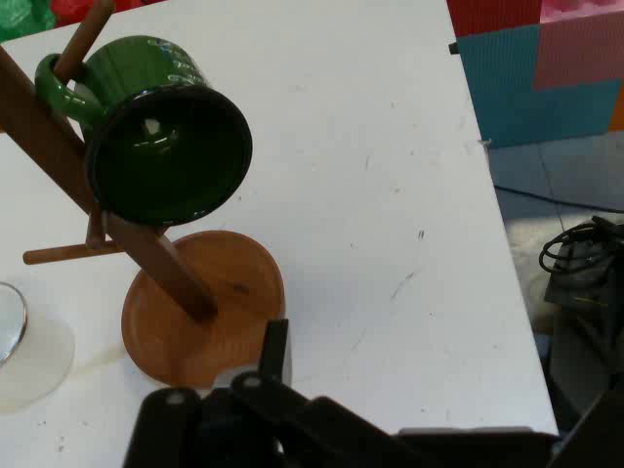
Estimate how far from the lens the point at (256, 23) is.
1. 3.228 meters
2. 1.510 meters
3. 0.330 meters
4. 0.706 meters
4.
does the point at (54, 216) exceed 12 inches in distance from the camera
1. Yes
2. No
1.
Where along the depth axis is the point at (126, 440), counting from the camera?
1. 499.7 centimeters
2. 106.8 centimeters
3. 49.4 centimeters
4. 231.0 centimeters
3.
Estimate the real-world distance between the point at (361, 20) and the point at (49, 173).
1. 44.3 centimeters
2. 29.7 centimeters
1.
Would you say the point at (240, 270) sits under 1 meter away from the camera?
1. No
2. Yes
2.
